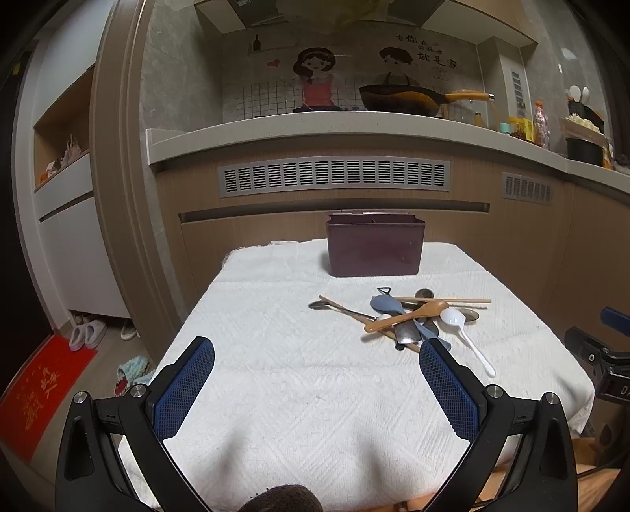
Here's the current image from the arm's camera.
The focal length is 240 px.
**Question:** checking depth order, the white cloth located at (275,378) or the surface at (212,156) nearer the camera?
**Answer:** white cloth located at (275,378)

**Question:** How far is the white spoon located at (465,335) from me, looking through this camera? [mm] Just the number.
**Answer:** 272

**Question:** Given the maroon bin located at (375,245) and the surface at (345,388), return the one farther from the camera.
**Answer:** maroon bin located at (375,245)

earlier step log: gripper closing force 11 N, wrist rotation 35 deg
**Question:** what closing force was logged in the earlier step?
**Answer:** 11 N

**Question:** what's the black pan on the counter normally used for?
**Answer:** frying or cooking food

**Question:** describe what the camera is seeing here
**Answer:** A robot gripper faces a cloth-covered table in a kitchen, with a pile of utensils in front of a dark maroon container and a pan on the counter behind.

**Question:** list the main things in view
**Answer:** Gripper jaws, white cloth, spoons and other utensils, chopsticks, a maroon container, a pan, wooden cabinets, slippers and a red mat.

